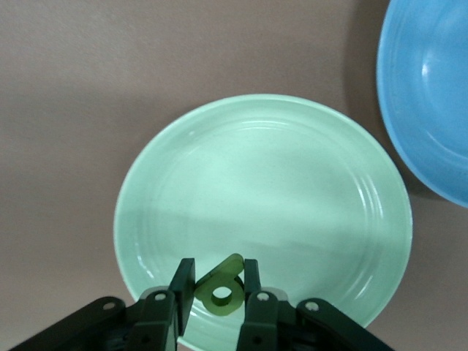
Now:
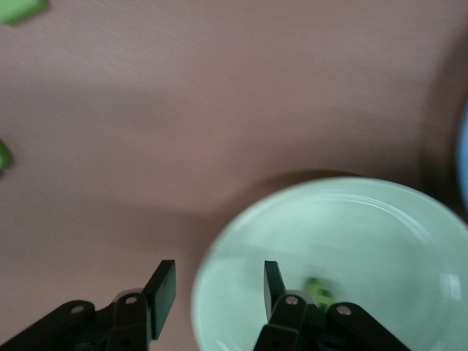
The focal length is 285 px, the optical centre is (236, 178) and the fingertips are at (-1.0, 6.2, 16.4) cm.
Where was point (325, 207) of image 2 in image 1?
[251, 137]
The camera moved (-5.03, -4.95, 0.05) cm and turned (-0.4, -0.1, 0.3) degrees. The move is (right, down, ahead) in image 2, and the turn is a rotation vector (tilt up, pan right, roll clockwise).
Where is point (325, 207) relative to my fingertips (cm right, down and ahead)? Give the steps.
Match in image 1: (251, 137)
Lens distortion: small
With the camera's turn undone = (251, 137) rotated by (0.4, 0.1, -0.3) degrees = (251, 135)
Parallax in x = 251 − 325 = -74 px
Pixels from centre = 251 − 236 = 15 px
Depth = (focal length × move right − pixels from centre × move ahead) ÷ parallax = (285 × (-5.03) − 15 × 0.05) ÷ (-74) = (-1433.55 − 0.75) ÷ (-74) = -1434.3 ÷ (-74) = 19.4 cm
Right of the camera = (x − centre x) × depth ÷ focal length = (325 − 236) × 19.4 ÷ 285 = 6.1 cm
Down from the camera = (y − centre y) × depth ÷ focal length = (207 − 178) × 19.4 ÷ 285 = 2.0 cm
Offset = (right, down, depth) − fingertips = (6.1, 2.0, 19.4) − (-1.0, 6.2, 16.4) = (7.1, -4.2, 3.0) cm
Between the fingers? no
